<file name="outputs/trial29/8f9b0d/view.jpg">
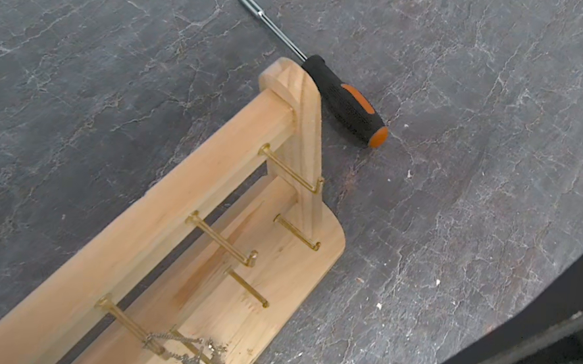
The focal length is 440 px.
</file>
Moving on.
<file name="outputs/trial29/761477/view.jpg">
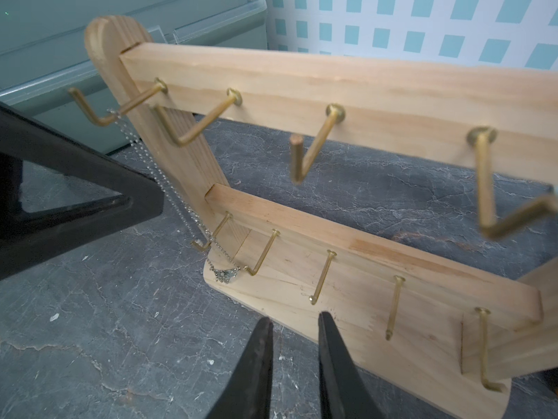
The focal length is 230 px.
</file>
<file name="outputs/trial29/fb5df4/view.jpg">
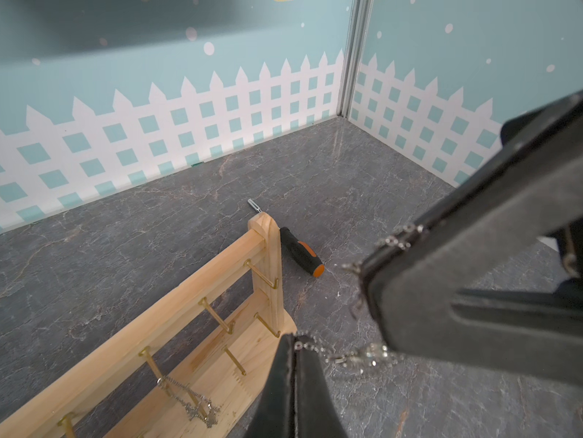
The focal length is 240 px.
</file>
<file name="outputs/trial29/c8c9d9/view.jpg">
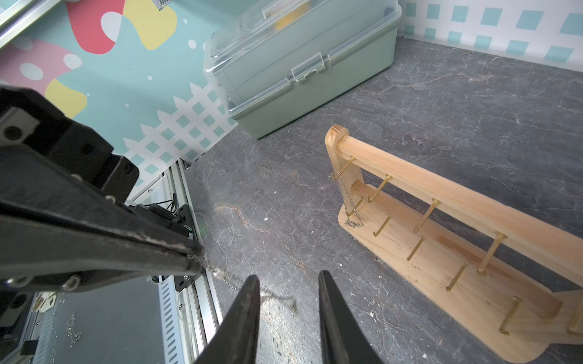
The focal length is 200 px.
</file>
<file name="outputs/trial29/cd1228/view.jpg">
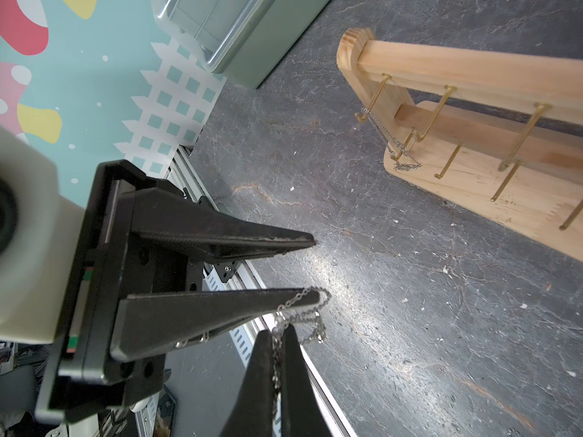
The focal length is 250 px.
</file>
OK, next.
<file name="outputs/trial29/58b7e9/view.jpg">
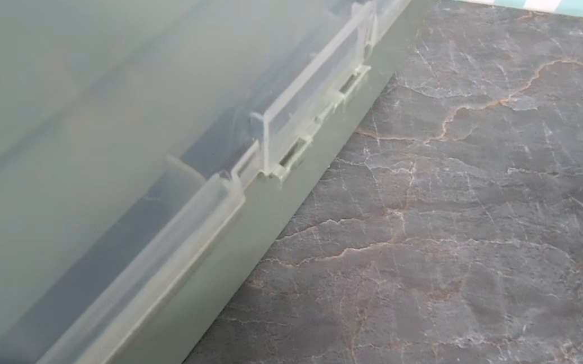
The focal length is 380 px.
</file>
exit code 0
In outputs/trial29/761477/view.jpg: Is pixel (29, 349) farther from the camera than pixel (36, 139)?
yep
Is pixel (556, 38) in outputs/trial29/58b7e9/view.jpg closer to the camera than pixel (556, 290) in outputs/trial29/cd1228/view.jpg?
nope
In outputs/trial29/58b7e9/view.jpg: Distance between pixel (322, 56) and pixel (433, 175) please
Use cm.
around 17.5 centimetres
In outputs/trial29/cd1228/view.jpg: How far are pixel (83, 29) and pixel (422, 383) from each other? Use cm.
around 75.0 centimetres
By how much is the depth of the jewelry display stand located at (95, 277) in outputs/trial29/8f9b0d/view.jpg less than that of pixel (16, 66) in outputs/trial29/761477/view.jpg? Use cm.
11.5 centimetres
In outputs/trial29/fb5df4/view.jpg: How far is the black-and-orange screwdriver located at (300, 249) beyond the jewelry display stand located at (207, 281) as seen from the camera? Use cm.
around 21.0 centimetres
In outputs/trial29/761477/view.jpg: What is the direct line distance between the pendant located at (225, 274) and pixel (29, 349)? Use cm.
around 18.9 centimetres
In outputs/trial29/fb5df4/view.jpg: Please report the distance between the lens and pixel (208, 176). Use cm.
around 53.0 centimetres
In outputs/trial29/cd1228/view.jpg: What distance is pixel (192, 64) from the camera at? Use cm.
around 57.2 centimetres
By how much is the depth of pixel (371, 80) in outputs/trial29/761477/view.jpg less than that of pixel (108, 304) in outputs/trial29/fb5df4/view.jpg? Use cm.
28.0 centimetres
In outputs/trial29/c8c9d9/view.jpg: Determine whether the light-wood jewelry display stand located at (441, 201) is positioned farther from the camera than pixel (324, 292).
yep
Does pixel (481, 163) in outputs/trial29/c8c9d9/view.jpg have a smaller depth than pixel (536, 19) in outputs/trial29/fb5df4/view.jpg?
yep
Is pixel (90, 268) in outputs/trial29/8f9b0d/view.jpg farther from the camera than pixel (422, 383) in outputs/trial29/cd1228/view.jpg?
nope
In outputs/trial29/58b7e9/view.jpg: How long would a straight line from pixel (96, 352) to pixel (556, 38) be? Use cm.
around 42.8 centimetres
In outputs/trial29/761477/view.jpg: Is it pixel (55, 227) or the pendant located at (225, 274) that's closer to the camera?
pixel (55, 227)
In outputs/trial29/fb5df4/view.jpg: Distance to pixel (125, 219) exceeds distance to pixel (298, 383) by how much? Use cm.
around 36.9 centimetres
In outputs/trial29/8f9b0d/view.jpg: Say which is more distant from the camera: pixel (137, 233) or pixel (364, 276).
pixel (364, 276)
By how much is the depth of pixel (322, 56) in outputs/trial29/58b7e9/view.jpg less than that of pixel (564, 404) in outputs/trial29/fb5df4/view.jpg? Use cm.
15.8 centimetres
